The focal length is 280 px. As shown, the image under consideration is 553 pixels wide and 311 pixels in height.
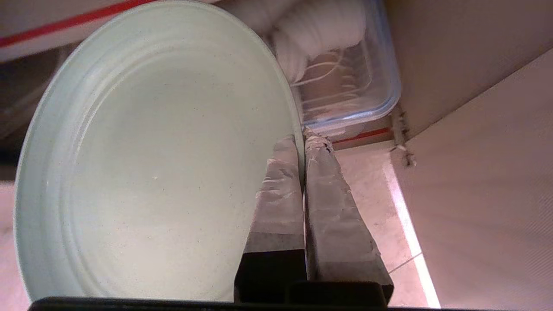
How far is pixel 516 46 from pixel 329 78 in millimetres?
250

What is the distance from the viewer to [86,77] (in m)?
0.189

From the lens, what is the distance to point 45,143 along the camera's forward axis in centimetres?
18.9

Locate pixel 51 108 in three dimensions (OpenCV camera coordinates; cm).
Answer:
(-15.4, -3.3, 18.8)

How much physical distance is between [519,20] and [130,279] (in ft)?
1.043

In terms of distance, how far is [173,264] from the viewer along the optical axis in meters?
0.174

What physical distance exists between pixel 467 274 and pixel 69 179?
47.4 cm

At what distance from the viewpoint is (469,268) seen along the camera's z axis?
0.371 metres

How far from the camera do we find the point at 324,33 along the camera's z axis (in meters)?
0.424

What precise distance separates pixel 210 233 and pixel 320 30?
14.28 inches

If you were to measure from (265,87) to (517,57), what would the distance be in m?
0.194

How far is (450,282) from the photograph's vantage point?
0.455 m

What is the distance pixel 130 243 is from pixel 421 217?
1.593 ft

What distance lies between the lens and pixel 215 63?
0.167 m

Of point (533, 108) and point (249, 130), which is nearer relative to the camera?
point (249, 130)

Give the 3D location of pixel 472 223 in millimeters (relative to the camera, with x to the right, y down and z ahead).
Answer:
(234, 79, 328)

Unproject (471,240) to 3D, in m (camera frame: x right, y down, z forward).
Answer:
(0.244, 0.105, 0.346)

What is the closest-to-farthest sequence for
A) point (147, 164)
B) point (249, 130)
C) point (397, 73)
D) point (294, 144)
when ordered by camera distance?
1. point (294, 144)
2. point (249, 130)
3. point (147, 164)
4. point (397, 73)

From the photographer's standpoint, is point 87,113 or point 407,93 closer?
point 87,113

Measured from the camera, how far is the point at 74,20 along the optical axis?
0.764ft

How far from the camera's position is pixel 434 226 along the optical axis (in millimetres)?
455

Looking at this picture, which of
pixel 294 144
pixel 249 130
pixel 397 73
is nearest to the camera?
pixel 294 144

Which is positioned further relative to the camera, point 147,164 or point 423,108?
point 423,108
